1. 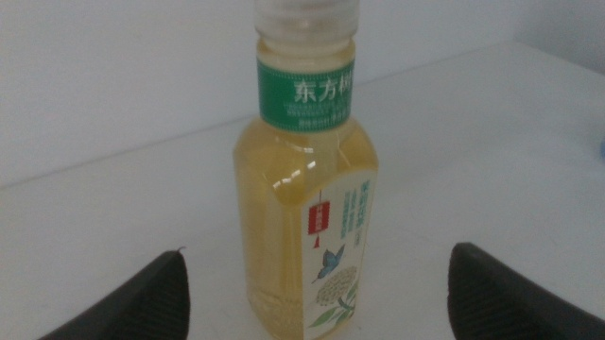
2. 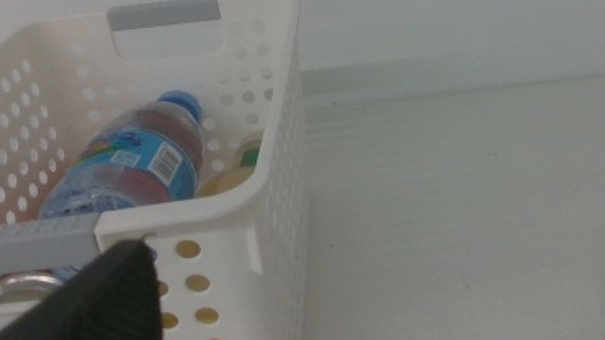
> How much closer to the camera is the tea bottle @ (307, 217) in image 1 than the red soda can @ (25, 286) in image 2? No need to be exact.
6 cm
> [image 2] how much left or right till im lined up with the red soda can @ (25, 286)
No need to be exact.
left 12 cm
